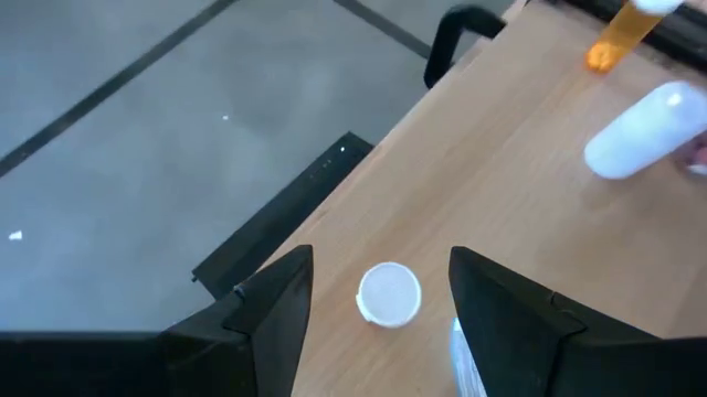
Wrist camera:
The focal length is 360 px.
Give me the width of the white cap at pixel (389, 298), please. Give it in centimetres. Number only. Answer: 2.6
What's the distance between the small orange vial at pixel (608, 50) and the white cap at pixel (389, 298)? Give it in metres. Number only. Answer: 0.247
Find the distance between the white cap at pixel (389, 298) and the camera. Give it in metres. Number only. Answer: 0.147
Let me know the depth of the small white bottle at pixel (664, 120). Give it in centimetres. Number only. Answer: 18.5
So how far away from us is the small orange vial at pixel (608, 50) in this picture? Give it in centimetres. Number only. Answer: 25.3
